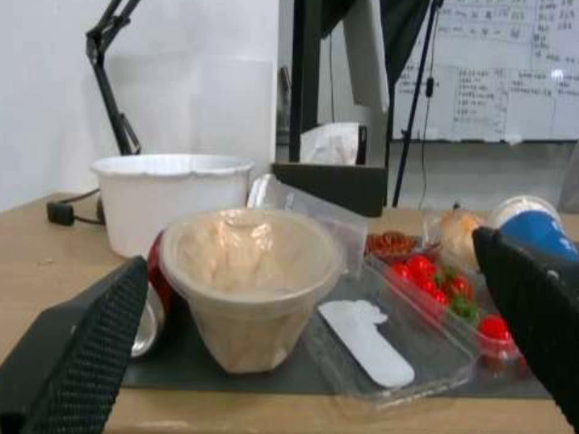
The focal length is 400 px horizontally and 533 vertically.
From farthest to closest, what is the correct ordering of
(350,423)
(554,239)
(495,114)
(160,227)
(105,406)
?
1. (495,114)
2. (160,227)
3. (554,239)
4. (350,423)
5. (105,406)

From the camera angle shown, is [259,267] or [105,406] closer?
[105,406]

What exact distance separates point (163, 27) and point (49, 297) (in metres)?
0.537

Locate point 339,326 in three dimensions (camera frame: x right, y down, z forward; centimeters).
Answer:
(4.4, 7.3, 35.0)

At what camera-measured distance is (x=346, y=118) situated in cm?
277.7

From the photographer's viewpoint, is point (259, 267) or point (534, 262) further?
point (259, 267)

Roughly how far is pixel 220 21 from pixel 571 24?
2.765 m

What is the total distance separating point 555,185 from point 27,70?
339.1 centimetres

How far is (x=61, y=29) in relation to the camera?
788 mm

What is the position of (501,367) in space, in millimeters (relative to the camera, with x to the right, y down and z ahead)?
(159, 86, 301)

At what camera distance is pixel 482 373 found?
302 mm

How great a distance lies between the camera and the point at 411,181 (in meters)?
2.945

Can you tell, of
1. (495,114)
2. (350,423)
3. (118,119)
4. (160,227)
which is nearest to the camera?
(350,423)

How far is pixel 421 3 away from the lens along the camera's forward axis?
1410 mm

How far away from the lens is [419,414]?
0.261 meters

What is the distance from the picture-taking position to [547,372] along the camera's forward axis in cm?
8.8

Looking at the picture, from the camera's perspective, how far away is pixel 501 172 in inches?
117.81

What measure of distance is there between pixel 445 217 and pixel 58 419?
0.534 m

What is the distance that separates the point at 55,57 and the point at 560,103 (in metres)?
3.017

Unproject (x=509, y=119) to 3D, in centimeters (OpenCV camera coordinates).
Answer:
(147.1, -48.8, 269.1)

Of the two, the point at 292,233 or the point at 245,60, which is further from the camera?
the point at 245,60

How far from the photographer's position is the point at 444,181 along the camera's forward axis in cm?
298.0

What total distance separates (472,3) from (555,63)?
25.97 inches
